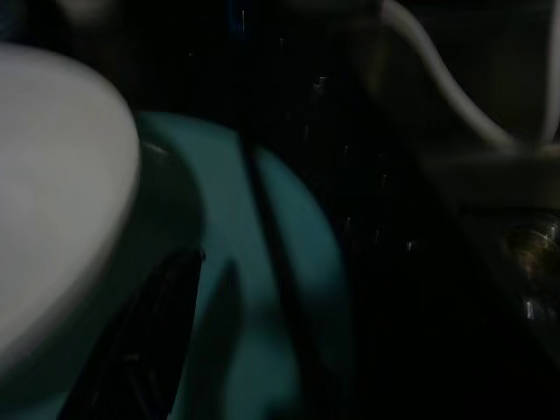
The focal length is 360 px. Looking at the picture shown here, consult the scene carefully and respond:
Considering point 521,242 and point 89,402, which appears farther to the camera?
point 521,242

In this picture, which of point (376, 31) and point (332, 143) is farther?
point (376, 31)

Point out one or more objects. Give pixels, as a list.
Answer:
- thin black chopstick (271, 255)

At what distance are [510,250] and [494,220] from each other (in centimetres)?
4.6

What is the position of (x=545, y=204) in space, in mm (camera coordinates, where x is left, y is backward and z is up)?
(-359, -482, 8)

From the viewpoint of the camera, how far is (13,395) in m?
0.08

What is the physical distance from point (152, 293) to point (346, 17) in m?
0.37

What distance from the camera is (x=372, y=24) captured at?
0.37m

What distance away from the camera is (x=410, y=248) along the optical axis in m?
0.16

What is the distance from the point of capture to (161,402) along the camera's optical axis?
0.07 m

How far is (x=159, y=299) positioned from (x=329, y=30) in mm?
365

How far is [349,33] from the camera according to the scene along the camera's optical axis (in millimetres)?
371

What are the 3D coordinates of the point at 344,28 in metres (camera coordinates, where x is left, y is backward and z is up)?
(-0.063, -0.368, 0.190)

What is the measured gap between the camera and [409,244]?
0.531 feet

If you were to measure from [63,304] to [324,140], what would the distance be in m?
0.17

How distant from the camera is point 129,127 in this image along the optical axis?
11.4 cm

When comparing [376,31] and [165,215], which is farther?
[376,31]

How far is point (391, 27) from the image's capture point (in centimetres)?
37.4
